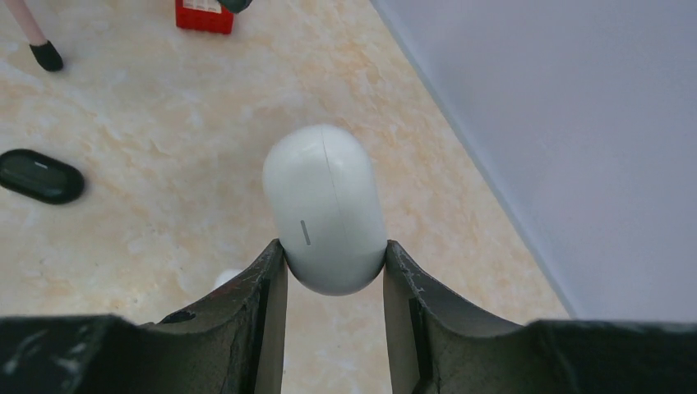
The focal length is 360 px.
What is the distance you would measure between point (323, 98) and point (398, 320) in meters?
0.423

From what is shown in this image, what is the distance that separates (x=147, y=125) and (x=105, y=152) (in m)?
0.049

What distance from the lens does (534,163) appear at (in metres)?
0.519

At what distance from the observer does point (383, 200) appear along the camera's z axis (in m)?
0.471

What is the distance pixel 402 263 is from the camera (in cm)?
11.3

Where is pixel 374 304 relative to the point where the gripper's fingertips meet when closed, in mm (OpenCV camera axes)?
(34, 104, 273)

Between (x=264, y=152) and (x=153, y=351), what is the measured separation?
0.397m

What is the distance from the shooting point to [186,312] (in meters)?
0.076

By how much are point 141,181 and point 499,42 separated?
18.61 inches

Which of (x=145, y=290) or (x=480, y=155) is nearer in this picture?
(x=145, y=290)

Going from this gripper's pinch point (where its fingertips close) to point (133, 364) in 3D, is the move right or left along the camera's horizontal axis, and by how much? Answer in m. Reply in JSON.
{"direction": "left", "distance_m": 0.019}

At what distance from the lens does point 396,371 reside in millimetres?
99

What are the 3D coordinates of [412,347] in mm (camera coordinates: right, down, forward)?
(14, 32, 76)

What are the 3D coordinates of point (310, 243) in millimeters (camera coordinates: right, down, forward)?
(-13, 15, 123)

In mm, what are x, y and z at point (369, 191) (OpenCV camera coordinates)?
(7, -3, 122)

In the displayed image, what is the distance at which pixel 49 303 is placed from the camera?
301 millimetres

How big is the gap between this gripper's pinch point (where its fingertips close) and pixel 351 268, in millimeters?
23

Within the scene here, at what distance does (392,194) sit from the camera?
0.479 meters

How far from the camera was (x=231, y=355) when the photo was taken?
0.057m

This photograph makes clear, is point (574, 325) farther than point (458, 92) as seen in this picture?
No

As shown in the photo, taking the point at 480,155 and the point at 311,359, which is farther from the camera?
the point at 480,155

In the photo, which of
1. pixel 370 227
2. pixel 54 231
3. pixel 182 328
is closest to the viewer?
pixel 182 328

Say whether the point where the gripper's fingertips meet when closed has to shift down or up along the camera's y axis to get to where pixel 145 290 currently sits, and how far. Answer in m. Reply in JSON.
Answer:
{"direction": "down", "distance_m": 0.065}

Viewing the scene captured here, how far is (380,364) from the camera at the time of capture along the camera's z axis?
15.87 inches

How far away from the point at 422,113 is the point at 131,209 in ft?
1.347

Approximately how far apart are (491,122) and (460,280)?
244mm

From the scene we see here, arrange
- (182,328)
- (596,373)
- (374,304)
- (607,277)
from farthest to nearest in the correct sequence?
1. (607,277)
2. (374,304)
3. (182,328)
4. (596,373)
